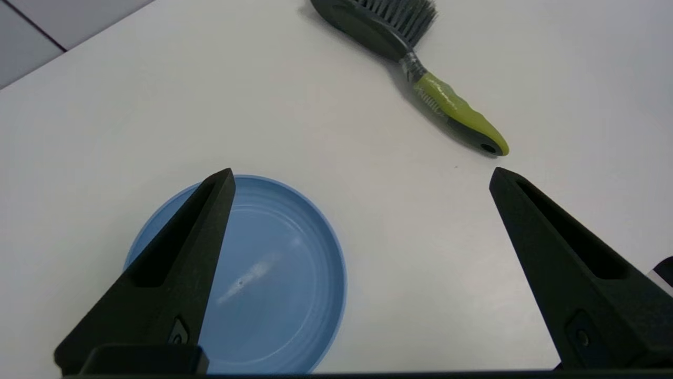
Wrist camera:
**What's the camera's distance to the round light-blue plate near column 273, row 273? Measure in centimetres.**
32.0 centimetres

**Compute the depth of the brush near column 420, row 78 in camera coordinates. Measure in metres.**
0.345 metres

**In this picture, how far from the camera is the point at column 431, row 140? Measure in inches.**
14.2 inches

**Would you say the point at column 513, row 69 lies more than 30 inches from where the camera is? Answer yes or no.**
no

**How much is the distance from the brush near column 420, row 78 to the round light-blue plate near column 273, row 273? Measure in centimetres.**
24.2 centimetres

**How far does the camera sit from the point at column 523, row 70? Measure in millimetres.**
380 millimetres

